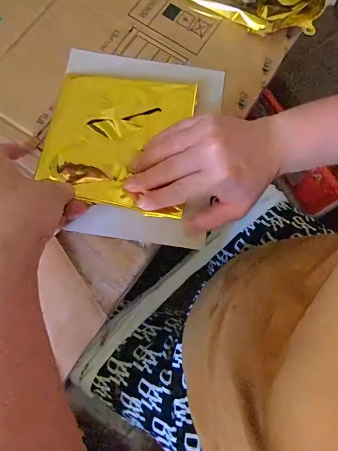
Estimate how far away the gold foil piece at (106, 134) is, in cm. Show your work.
Edges: (132, 78), (93, 203)
Actual span: about 12.6 cm
Apparent span = sqrt((132 - 93)^2 + (203 - 78)^2) = 131 px
Focal length: about 320 px
Distance from the camera = focal length * actual span / apparent span = 320 * 12.6 / 131 = 30.8 cm
